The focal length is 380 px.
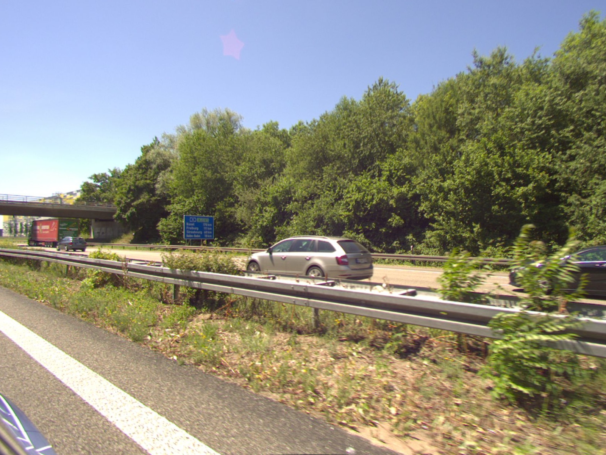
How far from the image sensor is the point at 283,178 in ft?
139

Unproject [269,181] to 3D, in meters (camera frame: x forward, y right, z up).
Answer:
(46.56, -4.04, 5.56)

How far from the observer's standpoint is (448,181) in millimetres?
26791

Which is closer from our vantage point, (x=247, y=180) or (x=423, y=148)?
(x=423, y=148)

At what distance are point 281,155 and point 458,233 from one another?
89.1 ft

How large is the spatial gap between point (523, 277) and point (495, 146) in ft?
83.5

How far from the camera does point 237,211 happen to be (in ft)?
157

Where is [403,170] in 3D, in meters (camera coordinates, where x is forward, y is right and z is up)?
(30.77, 8.27, 4.54)

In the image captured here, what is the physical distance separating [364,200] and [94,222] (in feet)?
226

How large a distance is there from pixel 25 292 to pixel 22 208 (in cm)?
6267

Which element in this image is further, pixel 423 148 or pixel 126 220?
pixel 126 220

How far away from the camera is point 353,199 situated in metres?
30.6

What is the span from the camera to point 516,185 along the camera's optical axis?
24017mm

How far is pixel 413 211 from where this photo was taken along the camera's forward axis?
29.1 meters

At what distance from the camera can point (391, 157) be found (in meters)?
31.0

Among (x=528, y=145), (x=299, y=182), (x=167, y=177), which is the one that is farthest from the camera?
(x=167, y=177)

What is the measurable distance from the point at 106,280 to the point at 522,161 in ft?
78.5

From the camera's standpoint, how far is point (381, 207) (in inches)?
1151

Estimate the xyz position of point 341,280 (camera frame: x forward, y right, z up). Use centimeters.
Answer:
(996, 102, -135)

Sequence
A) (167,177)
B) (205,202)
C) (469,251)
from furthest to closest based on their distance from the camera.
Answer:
1. (167,177)
2. (205,202)
3. (469,251)

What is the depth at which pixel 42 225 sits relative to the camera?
191 feet

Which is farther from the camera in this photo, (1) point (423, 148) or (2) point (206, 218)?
(2) point (206, 218)

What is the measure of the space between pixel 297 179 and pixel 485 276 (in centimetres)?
3677
